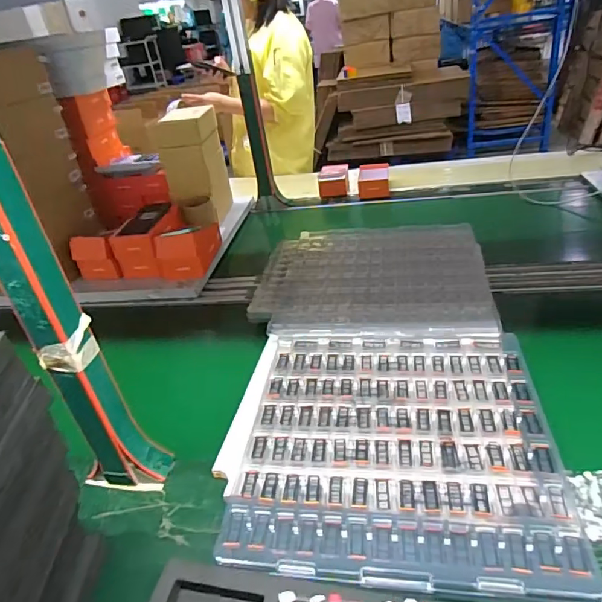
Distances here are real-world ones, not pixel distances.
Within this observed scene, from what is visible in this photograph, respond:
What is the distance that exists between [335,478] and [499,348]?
0.35m

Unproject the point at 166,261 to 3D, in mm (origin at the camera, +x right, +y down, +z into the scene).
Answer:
(-307, -93, 1074)

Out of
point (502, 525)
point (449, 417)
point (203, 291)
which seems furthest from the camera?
point (203, 291)

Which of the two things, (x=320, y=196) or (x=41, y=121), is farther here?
(x=320, y=196)

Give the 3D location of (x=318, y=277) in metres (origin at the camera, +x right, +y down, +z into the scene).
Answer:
(0.037, -0.050, 0.967)

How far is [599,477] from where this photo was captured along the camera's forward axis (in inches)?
22.55

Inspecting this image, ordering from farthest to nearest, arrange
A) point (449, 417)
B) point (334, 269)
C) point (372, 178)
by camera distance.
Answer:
1. point (372, 178)
2. point (334, 269)
3. point (449, 417)

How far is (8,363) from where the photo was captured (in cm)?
42.9

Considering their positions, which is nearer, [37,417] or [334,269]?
[37,417]

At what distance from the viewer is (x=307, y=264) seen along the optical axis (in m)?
1.02

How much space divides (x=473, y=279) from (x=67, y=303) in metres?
0.70

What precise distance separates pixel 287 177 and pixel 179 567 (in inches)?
47.08

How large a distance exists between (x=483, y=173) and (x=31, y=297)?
155.1 centimetres

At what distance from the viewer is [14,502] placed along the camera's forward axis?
424 millimetres

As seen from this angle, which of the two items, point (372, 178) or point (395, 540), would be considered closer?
point (395, 540)

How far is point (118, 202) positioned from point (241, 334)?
0.61 metres

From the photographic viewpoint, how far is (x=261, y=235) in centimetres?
149.5

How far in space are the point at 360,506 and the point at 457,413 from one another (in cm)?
19.6

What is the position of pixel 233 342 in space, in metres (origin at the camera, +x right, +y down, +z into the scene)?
(-0.241, 0.144, 1.683)

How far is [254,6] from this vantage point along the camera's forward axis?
163.0 centimetres

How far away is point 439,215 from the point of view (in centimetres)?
149.8

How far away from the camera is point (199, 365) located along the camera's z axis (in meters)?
1.67

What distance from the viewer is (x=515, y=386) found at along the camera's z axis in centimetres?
67.7
